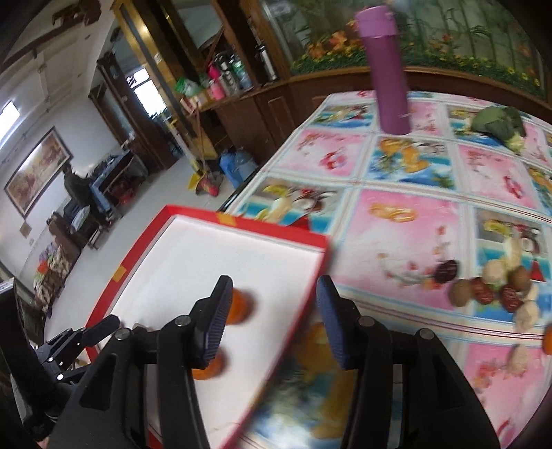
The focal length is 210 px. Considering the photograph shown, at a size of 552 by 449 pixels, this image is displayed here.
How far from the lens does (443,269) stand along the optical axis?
130mm

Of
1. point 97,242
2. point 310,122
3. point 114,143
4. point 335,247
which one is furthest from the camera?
point 114,143

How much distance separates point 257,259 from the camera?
8.53 inches

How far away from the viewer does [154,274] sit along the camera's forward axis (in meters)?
0.25

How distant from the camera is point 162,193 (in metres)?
2.59

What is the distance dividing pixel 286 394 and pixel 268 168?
30.1cm

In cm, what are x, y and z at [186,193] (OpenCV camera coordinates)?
(-98.1, -39.2, 224.5)

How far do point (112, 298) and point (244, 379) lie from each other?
0.23 metres

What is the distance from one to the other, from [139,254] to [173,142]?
3893mm

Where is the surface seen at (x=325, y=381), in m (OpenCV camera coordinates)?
(0.038, 0.114, 0.125)

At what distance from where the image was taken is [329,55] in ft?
2.94

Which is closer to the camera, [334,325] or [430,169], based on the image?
[334,325]

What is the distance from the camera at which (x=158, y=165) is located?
10.670ft

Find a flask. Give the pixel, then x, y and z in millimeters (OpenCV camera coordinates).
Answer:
(387,69), at (170, -235, 215)

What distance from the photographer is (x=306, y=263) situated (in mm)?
197

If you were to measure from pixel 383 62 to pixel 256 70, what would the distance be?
1314mm

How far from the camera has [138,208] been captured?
265.0cm

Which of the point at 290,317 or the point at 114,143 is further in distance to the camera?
the point at 114,143
